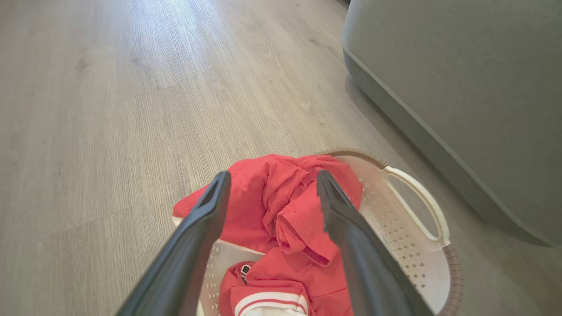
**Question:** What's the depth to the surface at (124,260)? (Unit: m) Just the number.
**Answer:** 0.370

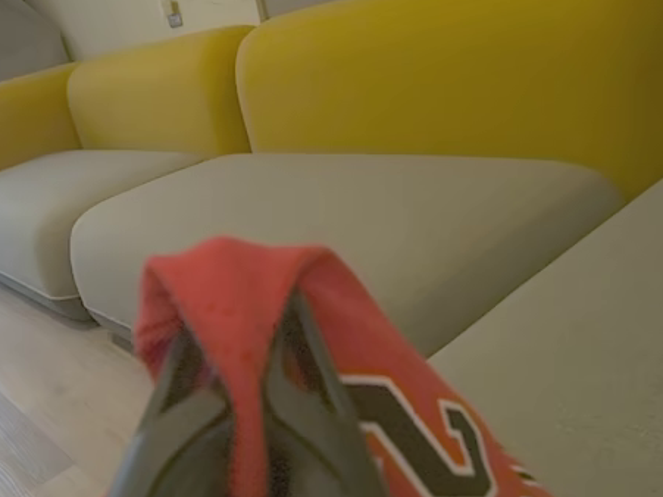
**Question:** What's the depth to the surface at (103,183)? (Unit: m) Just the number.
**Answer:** 1.880

